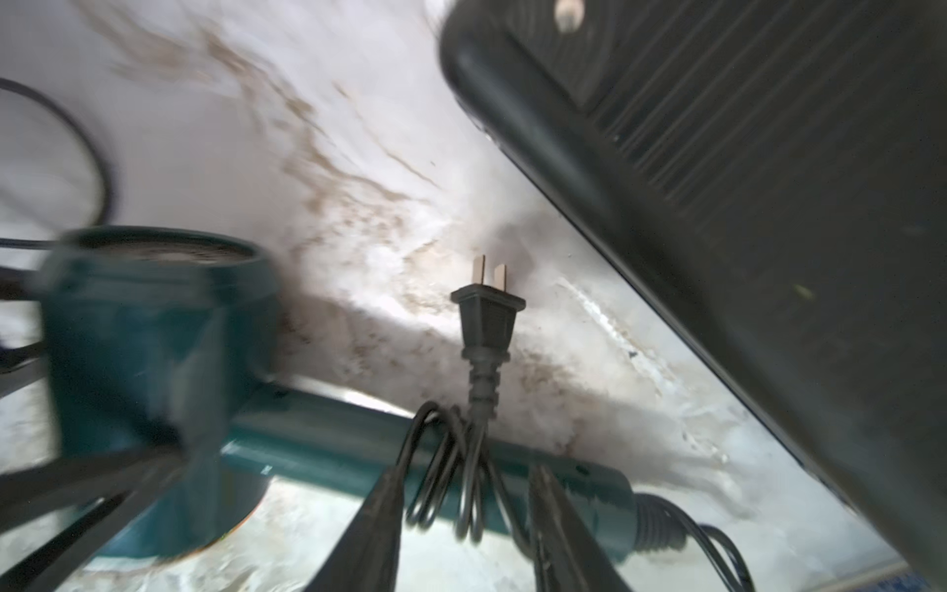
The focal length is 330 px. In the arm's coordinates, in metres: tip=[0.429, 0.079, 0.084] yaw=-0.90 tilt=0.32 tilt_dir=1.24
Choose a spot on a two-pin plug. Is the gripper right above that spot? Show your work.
Two-pin plug: pixel (487, 316)
Going straight down, the gripper lands at: (481, 429)
Gap right in the picture ≈ -0.001 m
Gap up in the picture ≈ 0.036 m
Picture right, in the arm's axes = (cos(yaw), sin(yaw)) = (cos(-0.90), sin(-0.90)) = (0.622, -0.783)
Picture up, in the arm's axes = (-sin(yaw), cos(yaw)) = (0.783, 0.622)
Move = gap right × picture right + gap up × picture up = -0.001 × (0.622, -0.783) + 0.036 × (0.783, 0.622) = (0.028, 0.023) m
Goal = tip + move = (0.429, 0.079) + (0.028, 0.023) = (0.457, 0.102) m
Length of the move = √(0.028² + 0.023²) = 0.036 m
Lined up (within 0.02 m)? 0.036 ≥ 0.02, so no
